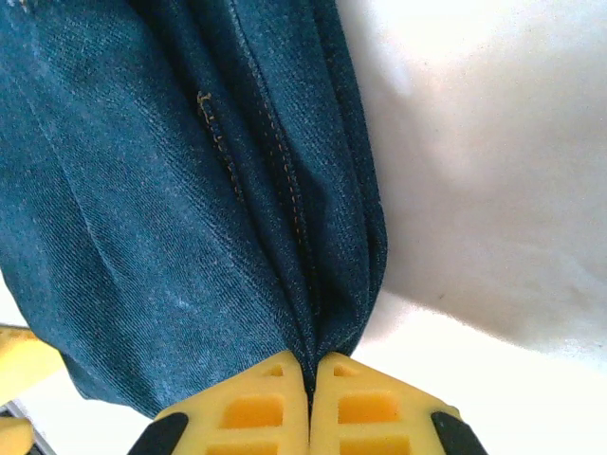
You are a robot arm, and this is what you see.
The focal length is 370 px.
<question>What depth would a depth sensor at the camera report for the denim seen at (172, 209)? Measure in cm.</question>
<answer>11.8</answer>
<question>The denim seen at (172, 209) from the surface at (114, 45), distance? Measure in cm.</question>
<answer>4.9</answer>
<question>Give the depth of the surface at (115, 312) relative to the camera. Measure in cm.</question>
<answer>15.8</answer>
